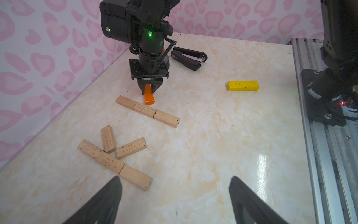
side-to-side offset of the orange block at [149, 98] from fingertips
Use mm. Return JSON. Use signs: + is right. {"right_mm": -82}
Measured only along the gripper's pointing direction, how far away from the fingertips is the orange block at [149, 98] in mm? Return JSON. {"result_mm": 311}
